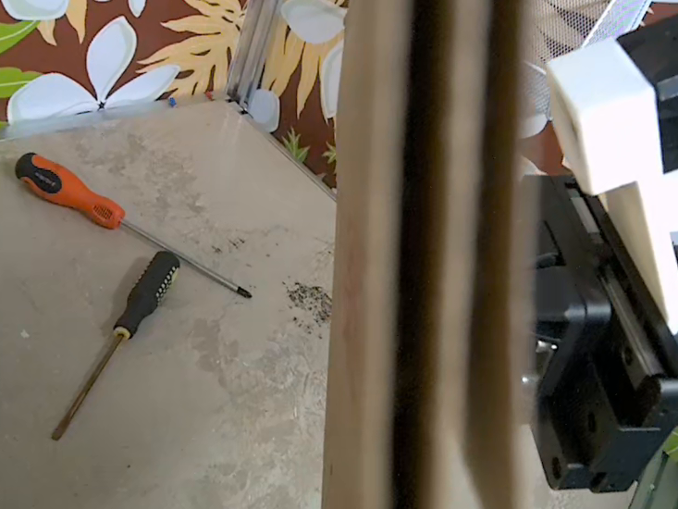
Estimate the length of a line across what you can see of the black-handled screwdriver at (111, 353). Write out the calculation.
Physical span ≈ 17.6 cm
Endpoints: (63, 434), (171, 253)
Span in pixels = √((171 − 63)² + (434 − 253)²) = 211 px
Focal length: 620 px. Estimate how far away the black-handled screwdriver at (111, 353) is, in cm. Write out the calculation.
Depth = focal length × physical span ÷ span in pixels = 620 × 17.6 ÷ 211 = 51.7 cm
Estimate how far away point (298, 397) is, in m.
0.577
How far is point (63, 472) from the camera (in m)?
0.445
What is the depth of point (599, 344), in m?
0.215
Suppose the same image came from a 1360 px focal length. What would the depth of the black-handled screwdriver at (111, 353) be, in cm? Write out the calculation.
Depth = focal length × physical span ÷ span in pixels = 1360 × 17.6 ÷ 211 = 113.4 cm
